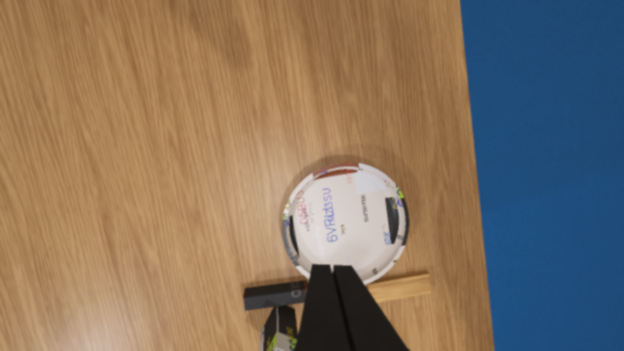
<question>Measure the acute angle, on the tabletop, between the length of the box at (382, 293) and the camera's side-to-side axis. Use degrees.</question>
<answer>8</answer>
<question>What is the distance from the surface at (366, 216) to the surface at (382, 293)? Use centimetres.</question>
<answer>9</answer>
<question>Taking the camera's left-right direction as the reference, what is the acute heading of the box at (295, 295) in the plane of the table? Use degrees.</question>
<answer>5</answer>
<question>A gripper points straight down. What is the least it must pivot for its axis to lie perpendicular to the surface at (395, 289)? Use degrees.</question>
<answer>0</answer>
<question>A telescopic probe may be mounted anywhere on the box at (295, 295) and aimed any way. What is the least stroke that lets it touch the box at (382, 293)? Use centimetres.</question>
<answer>6</answer>
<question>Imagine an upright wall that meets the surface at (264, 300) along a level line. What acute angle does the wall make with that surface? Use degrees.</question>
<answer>89</answer>
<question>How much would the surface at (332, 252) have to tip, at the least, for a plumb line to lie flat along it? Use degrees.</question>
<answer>90</answer>
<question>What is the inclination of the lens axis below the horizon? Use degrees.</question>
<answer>80</answer>
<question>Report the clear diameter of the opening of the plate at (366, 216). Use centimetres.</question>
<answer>12</answer>
